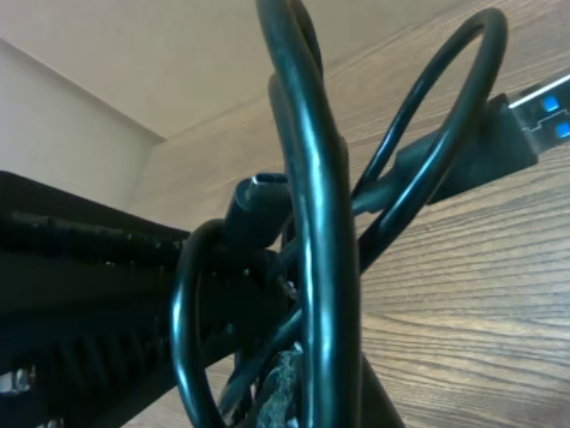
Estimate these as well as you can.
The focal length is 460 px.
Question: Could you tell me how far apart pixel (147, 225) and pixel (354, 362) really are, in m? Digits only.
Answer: 0.077

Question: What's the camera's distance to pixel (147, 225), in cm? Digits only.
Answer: 12.5

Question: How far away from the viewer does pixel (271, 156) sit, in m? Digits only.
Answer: 0.694

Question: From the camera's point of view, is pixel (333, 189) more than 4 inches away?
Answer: no

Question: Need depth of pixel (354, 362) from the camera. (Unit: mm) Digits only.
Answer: 67

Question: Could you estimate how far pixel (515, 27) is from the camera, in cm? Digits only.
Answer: 43.9

